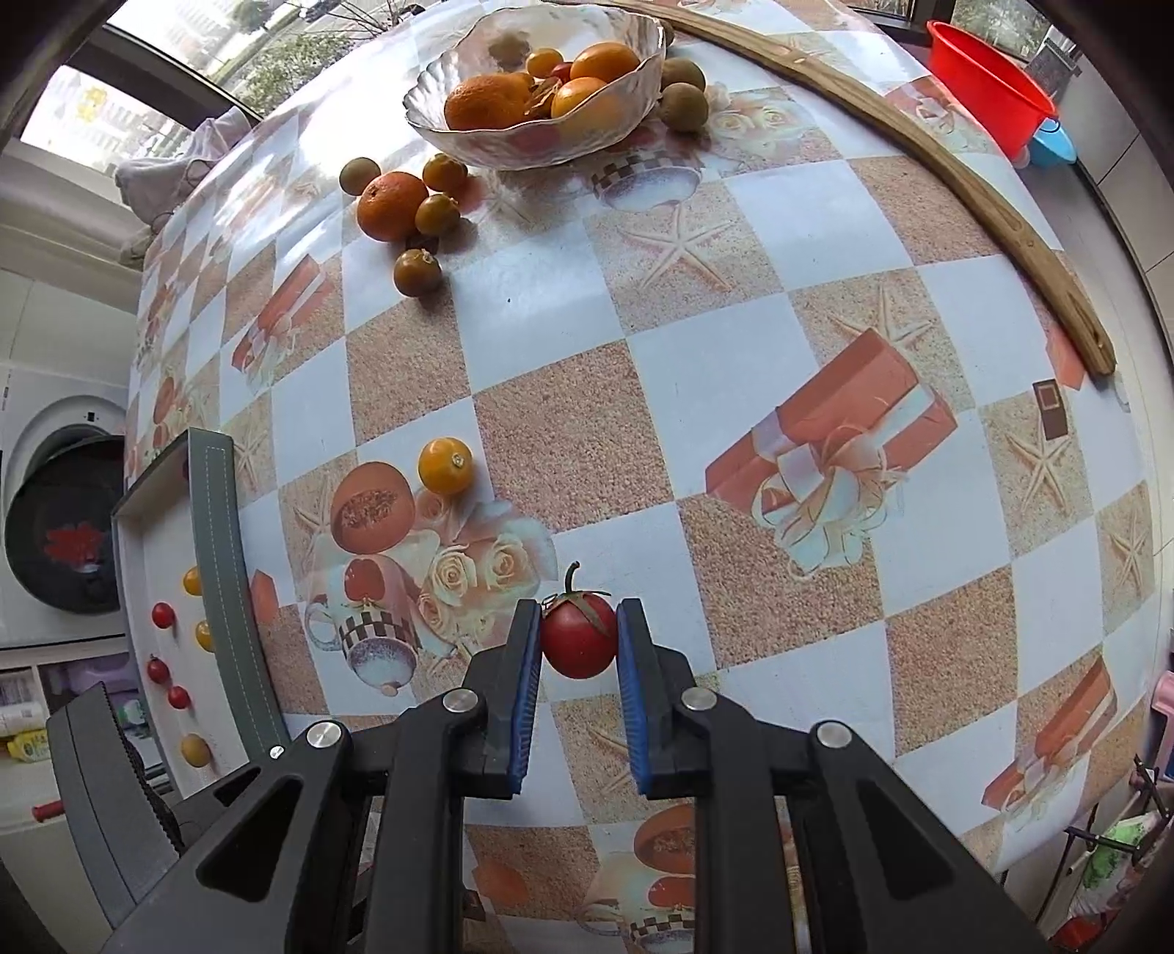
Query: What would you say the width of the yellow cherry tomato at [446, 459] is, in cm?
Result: around 2.1 cm
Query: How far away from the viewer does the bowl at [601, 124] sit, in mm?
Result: around 136 mm
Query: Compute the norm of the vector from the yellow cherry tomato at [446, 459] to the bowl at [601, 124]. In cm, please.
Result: around 15.1 cm
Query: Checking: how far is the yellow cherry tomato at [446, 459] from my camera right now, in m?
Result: around 0.161 m
